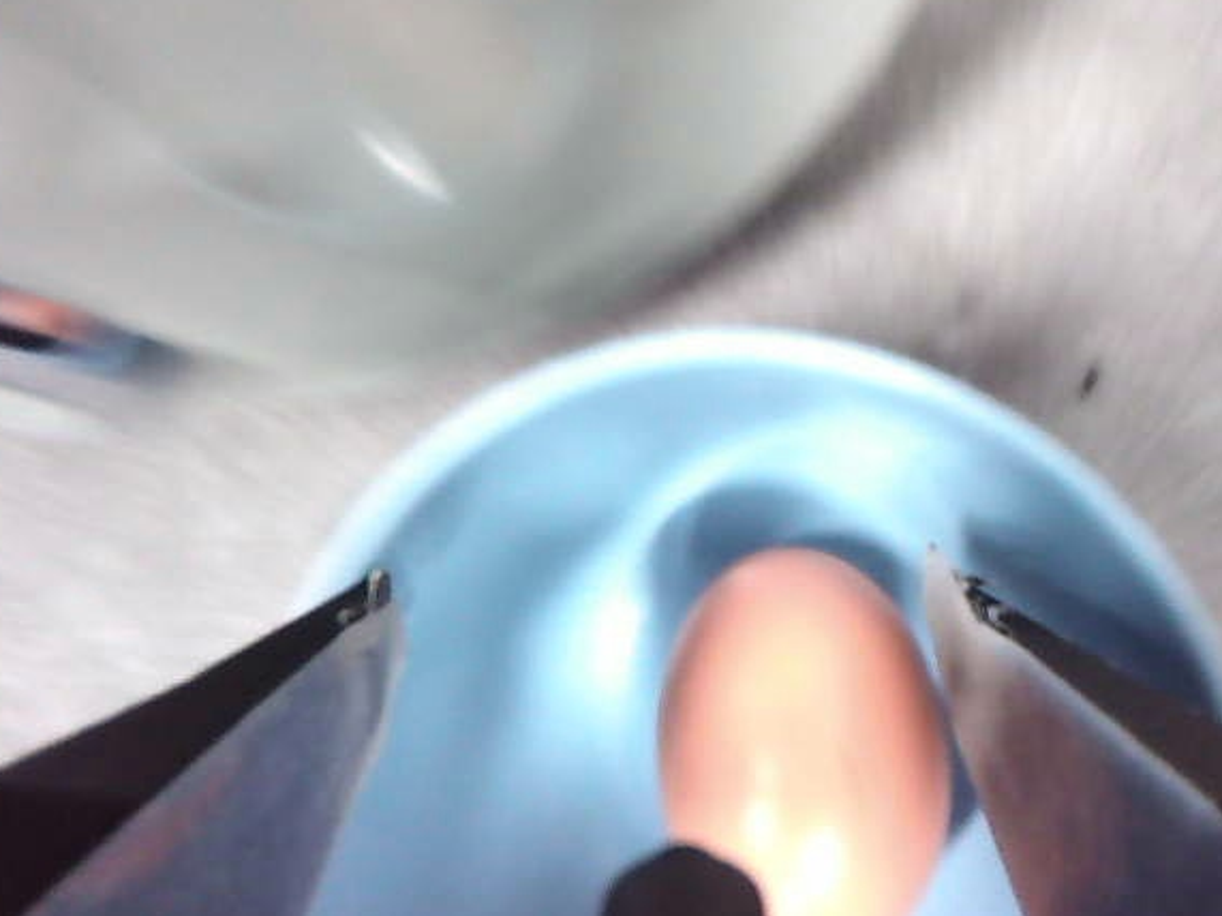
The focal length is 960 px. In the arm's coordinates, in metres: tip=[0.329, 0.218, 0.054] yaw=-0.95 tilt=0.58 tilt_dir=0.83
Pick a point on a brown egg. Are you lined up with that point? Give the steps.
Brown egg: pixel (810, 724)
Spot straight below the gripper: (686, 599)
Error right in the picture: about 0.019 m
Error up in the picture: about -0.017 m
Picture right, in the arm's axes = (cos(yaw), sin(yaw)) = (cos(-0.95), sin(-0.95)) = (0.582, -0.813)
Picture up, in the arm's axes = (-sin(yaw), cos(yaw)) = (0.813, 0.582)
Move = error right * picture right + error up * picture up = 0.019 * (0.582, -0.813) + (-0.017) * (0.813, 0.582) = (-0.003, -0.025) m
Goal = tip + move = (0.329, 0.218) + (-0.003, -0.025) = (0.326, 0.193) m
Distance to move = sqrt((-0.003)^2 + (-0.025)^2) = 0.025 m
Lined up (within 0.02 m)? 0.025 >= 0.02, so no
